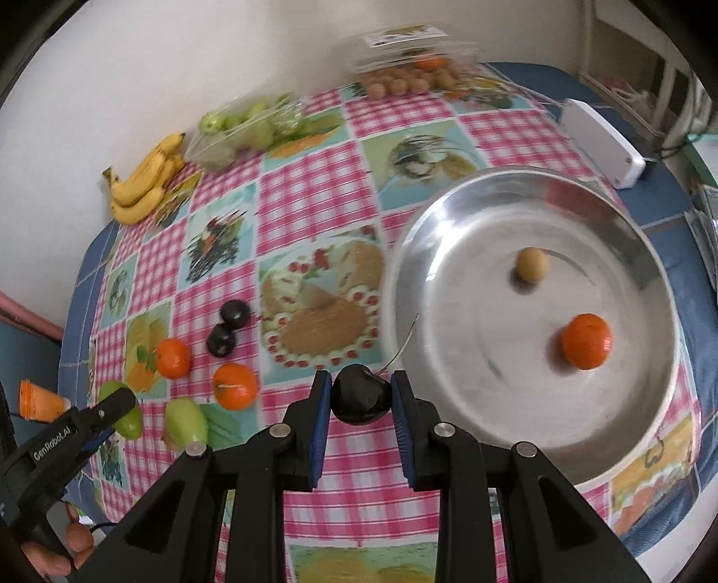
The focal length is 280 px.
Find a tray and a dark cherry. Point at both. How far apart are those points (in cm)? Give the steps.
Tray: at (449, 233), depth ~ 19.0 cm
Dark cherry: at (360, 398), depth ~ 10.8 cm
Difference in the image plane ~ 11.3 cm
Depth difference = 19.0 - 10.8 = 8.2 cm
Distance = sqrt(difference in the image plane**2 + depth difference**2) = sqrt(11.3**2 + 8.2**2) = 14.0 cm
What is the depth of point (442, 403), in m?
0.155
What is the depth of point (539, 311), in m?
0.163
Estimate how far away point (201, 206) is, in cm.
31.0
